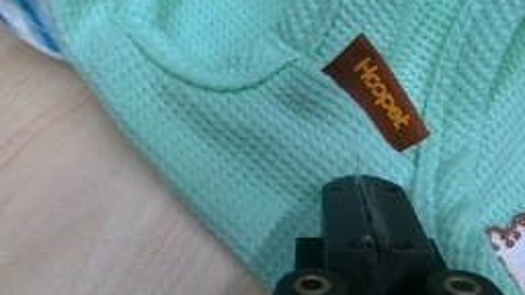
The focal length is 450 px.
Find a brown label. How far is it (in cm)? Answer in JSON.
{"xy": [376, 93], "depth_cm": 10.0}
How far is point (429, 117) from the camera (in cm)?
10.3
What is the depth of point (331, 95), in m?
0.100
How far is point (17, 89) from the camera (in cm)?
12.4
